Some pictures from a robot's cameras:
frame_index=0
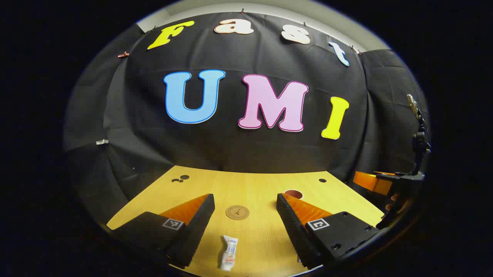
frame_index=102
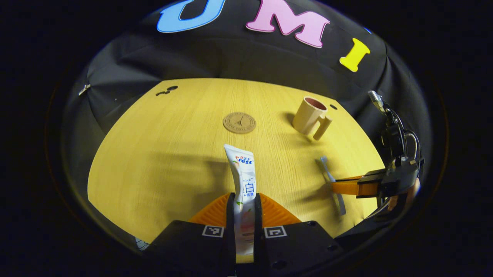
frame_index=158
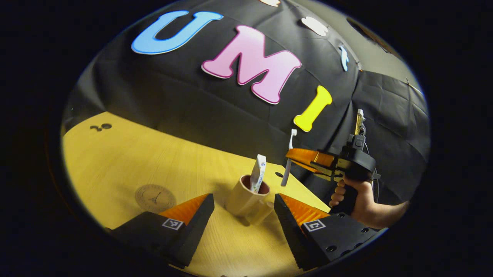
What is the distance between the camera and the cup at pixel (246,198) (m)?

approx. 0.209 m

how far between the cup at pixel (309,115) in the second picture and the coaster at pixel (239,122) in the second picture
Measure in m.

approx. 0.188 m

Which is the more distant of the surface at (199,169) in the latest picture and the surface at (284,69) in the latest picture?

the surface at (284,69) in the latest picture

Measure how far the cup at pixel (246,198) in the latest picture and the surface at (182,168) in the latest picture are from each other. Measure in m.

approx. 0.212 m

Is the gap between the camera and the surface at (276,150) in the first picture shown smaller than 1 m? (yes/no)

yes

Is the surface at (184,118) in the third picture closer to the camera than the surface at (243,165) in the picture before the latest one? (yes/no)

no

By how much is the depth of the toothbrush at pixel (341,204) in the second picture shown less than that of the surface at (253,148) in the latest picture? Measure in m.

0.408 m

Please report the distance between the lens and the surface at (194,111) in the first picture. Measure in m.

approx. 0.558 m

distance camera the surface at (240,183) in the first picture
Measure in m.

approx. 0.592 m

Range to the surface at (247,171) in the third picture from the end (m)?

approx. 0.701 m

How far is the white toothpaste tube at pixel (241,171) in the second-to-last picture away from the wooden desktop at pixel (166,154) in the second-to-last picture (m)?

approx. 0.194 m

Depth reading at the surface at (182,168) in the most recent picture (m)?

approx. 0.311 m

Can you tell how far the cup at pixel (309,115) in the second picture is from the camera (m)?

approx. 0.287 m

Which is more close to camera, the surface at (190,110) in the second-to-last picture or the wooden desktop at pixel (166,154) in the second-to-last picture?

the wooden desktop at pixel (166,154) in the second-to-last picture

